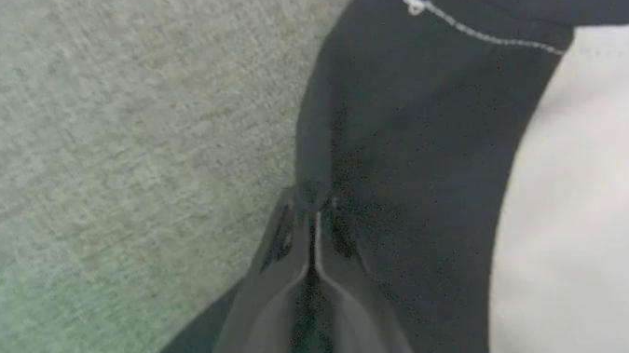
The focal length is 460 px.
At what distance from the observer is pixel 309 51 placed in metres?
0.089

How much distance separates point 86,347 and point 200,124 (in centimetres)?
4.7

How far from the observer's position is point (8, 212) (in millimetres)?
85

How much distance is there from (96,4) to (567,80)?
3.75 inches

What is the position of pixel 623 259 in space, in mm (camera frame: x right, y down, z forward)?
(68, 18, 100)

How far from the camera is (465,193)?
92 millimetres

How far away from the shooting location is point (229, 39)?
0.087m

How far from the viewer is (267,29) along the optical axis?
0.087 meters

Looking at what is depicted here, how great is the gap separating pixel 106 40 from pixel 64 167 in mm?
25

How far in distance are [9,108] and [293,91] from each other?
2.04 inches

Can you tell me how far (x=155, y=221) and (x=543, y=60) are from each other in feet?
0.278

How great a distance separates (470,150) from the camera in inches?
3.63

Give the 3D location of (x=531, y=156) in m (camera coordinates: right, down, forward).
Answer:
(0.045, -0.004, 0.094)

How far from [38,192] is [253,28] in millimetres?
50

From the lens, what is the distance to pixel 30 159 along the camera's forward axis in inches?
3.33

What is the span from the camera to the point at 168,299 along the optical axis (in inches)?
3.57

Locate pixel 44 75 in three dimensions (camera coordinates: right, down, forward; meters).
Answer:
(-0.050, -0.018, 0.084)

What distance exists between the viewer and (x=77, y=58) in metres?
0.084
